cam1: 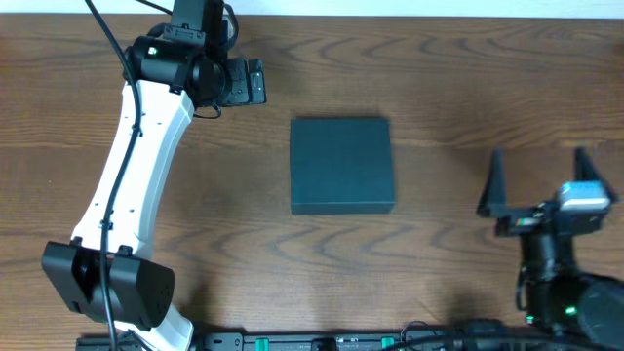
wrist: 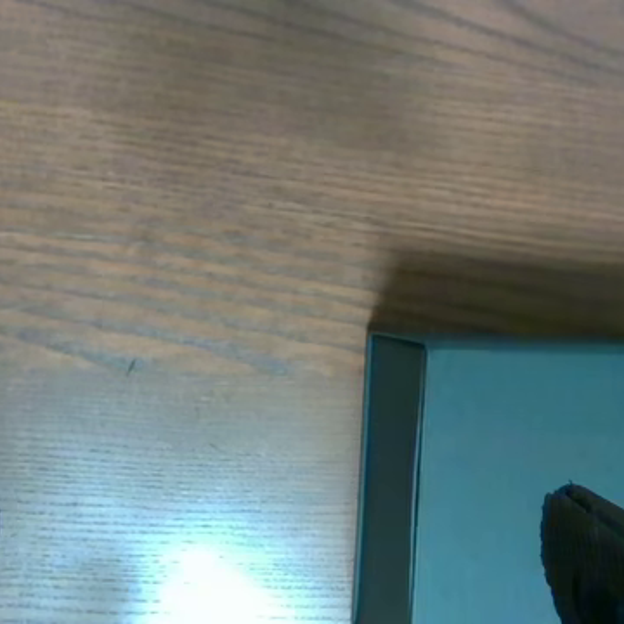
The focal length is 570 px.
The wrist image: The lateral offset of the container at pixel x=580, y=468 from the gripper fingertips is 5.7 inches to the right.
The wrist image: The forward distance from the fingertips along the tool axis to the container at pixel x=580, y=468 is 5.2 inches.
